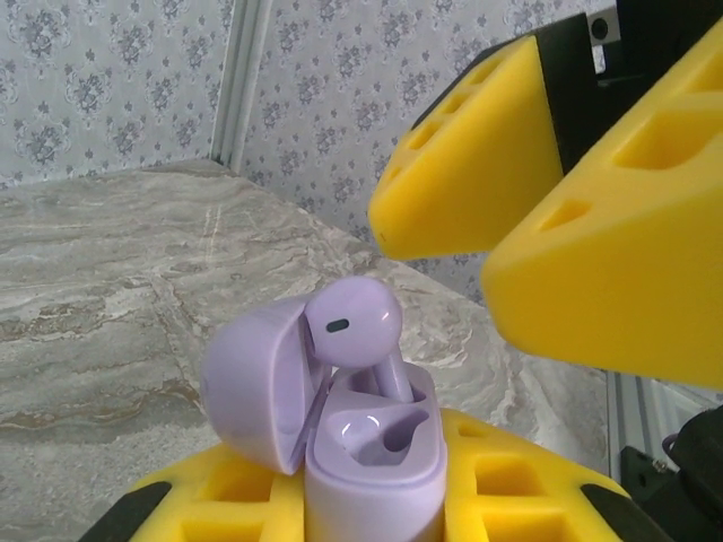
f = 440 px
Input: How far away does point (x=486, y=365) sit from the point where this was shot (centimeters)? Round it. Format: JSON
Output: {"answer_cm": 52}
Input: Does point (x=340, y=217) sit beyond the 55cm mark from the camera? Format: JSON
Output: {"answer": true}
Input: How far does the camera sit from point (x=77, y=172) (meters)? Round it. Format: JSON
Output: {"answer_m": 0.61}
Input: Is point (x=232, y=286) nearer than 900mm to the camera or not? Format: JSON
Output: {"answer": true}
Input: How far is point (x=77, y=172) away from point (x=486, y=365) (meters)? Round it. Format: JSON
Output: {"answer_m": 0.60}
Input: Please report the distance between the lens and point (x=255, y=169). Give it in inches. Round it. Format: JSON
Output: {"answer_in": 33}
